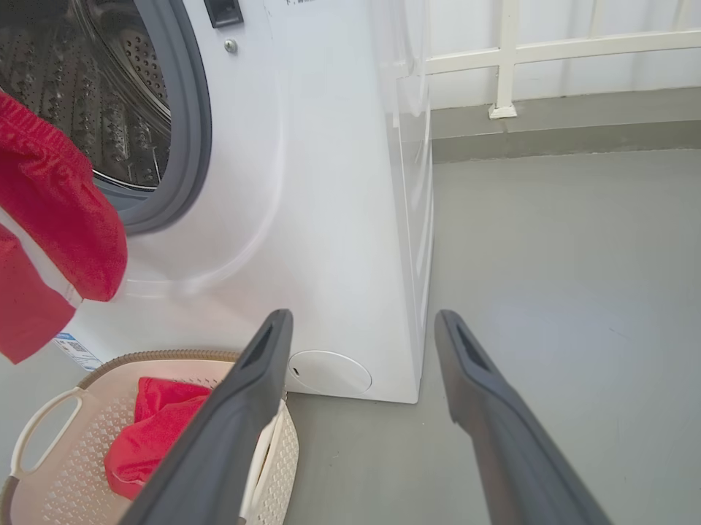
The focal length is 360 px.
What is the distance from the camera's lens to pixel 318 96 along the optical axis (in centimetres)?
21.3

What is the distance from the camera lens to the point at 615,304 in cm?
52.8

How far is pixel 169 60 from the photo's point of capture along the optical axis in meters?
0.235

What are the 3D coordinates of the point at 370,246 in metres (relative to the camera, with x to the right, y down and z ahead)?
(0.016, -0.013, 0.282)

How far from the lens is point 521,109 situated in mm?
955

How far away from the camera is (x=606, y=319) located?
1.677 ft

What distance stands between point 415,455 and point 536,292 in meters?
0.327

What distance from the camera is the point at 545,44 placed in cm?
81.2

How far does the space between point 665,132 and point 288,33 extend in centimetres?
99.4

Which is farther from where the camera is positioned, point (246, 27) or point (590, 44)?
point (590, 44)

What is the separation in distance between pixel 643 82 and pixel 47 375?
4.977 feet

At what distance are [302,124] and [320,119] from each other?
0.042 feet

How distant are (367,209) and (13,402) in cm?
75.5

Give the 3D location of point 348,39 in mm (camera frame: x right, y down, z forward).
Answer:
(-1, -120, 189)

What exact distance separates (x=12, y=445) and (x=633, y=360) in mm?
916

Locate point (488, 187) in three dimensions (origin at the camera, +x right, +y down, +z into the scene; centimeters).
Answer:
(32.6, -18.0, 84.9)

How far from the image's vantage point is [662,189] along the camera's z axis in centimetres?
71.6

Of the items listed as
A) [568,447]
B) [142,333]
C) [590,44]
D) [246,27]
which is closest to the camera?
[246,27]

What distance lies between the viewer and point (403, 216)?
0.886 ft

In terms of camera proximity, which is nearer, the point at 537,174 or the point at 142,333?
the point at 142,333

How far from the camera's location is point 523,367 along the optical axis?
1.566ft

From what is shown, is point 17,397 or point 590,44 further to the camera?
point 590,44

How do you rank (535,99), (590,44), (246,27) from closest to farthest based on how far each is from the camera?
(246,27) → (590,44) → (535,99)
